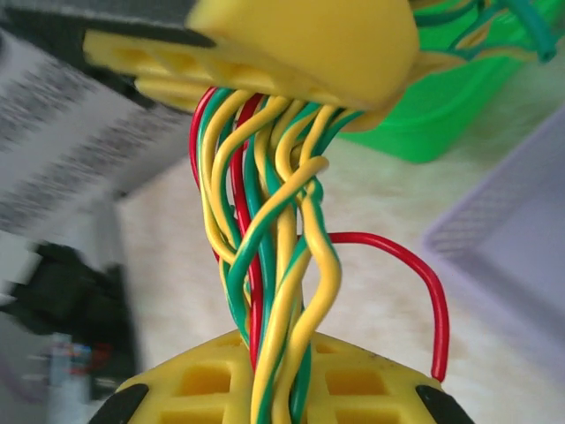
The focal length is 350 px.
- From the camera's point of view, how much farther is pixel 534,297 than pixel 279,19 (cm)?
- I'd say 24.6 cm.
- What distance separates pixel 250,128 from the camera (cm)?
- It's 7.1 cm away.
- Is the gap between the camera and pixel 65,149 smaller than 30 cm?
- nope
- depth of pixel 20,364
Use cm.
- I'd say 50.4 cm.
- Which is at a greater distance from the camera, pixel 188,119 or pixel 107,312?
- It's pixel 188,119.
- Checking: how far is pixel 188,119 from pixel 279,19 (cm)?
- roughly 68.1 cm
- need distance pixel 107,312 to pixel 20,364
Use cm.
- Estimated: 19.5 cm.
